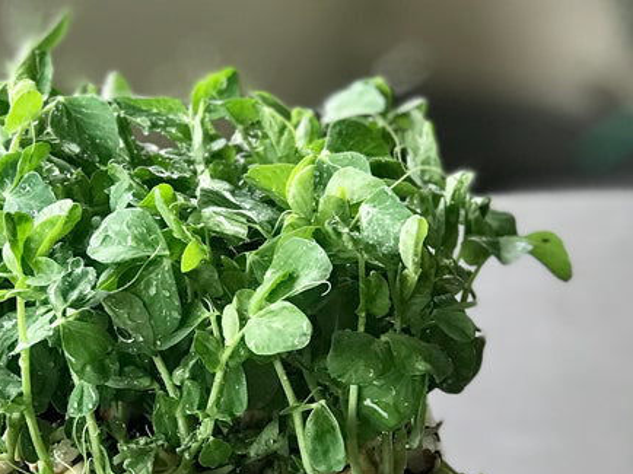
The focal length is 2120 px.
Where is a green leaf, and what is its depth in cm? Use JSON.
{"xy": [127, 238], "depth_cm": 39.3}
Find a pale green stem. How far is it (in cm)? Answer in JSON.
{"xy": [304, 452], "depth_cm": 39.9}
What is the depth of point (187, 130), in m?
0.467
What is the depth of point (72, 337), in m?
0.388
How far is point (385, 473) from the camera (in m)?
0.427
